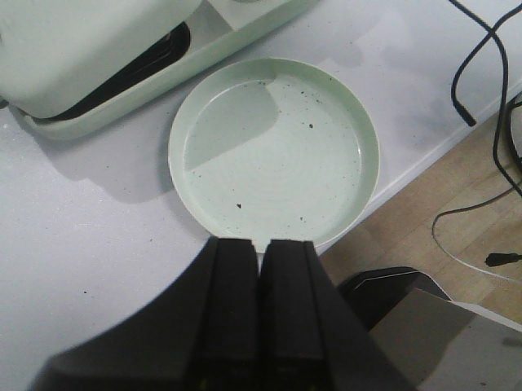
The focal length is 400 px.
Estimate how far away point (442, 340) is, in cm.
67.8
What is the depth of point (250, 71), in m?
0.379
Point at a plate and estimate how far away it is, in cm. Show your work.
Position in the image: (274, 146)
Edges: (169, 165), (376, 143)
Apparent size = √((376 - 169)² + (165 - 143)²) = 208 px
Actual size ≈ 18.4 cm
Distance = focal length · actual size / apparent size = 400 · 18.4 / 208 = 35.4 cm
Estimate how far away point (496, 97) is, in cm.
40.3
